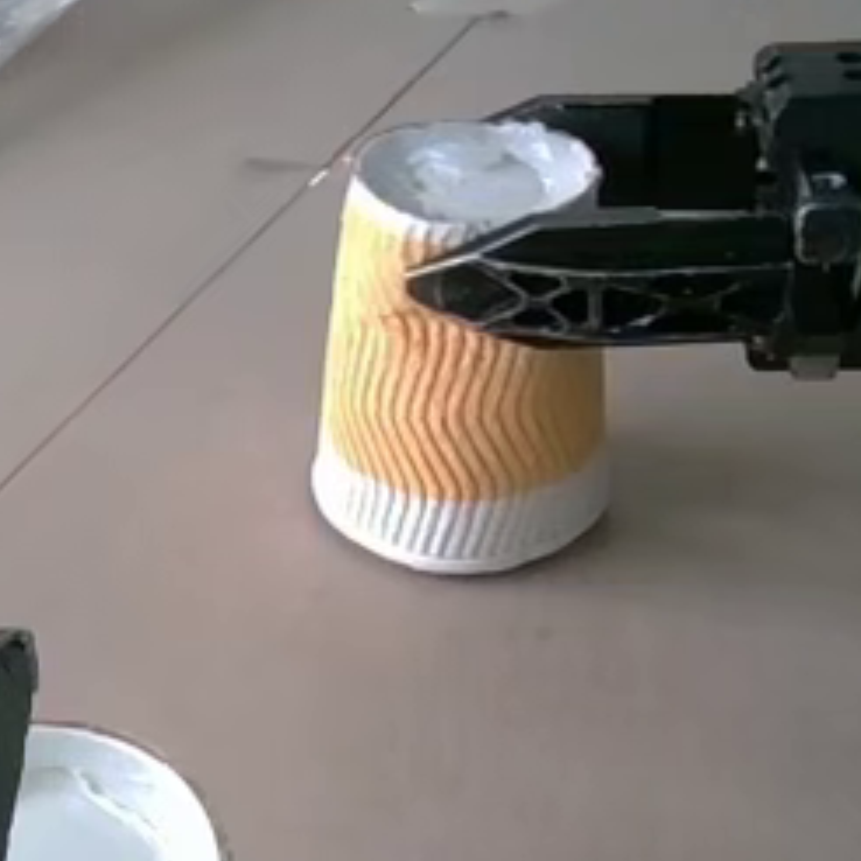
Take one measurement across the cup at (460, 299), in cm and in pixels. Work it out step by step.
Real size ≈ 9.8 cm
Endpoints: (460, 124), (460, 572)
Size in pixels = 572 - 124 = 448 px
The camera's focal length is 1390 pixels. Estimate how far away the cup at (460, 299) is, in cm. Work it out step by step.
Distance from the camera = focal length · real size / size in pixels = 1390 · 9.8 / 448 = 30.4 cm
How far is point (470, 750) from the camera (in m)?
0.284
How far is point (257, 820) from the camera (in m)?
0.269
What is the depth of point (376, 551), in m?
0.321
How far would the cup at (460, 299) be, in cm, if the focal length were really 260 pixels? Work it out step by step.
Distance from the camera = focal length · real size / size in pixels = 260 · 9.8 / 448 = 5.7 cm
